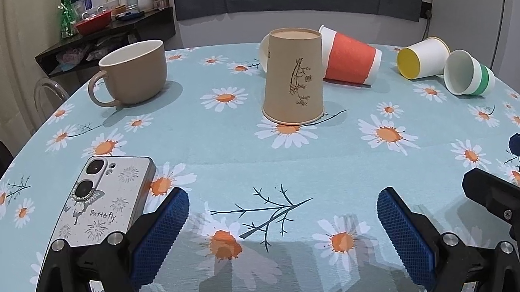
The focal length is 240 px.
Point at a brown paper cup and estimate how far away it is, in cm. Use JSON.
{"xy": [293, 77], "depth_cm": 21.4}
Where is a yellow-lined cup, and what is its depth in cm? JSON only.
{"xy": [423, 58], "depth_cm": 31.4}
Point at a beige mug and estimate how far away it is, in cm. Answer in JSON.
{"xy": [135, 74], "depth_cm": 24.6}
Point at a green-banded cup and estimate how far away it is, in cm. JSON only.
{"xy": [469, 74], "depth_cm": 27.5}
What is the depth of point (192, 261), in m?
0.119
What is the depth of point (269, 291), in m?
0.106
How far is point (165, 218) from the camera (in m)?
0.085
